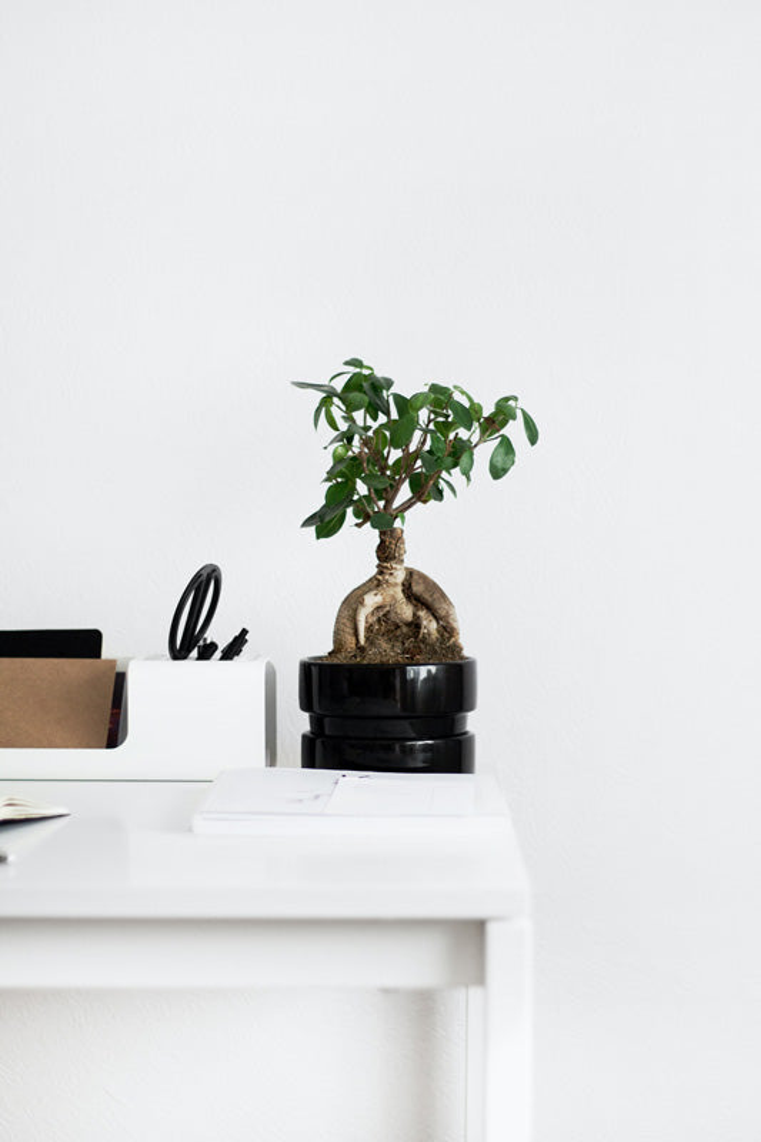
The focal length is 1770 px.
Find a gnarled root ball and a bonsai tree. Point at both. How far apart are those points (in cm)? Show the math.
Gnarled root ball: at (396, 614), depth ≈ 161.0 cm
Bonsai tree: at (394, 486), depth ≈ 160.4 cm
Gap in the image plane ≈ 11.7 cm
Depth gap = 161.0 - 160.4 = 0.6 cm
Straight-line distance = √(gap in the image plane² + depth gap²) = √(11.7² + 0.6²) = 11.7 cm
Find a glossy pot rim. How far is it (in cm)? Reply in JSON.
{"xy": [386, 665], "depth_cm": 154.3}
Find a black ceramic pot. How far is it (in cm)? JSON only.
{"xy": [389, 715], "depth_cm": 154.5}
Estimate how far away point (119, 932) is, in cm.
124.2
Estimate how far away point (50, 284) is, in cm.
182.3
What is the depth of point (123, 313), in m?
1.823
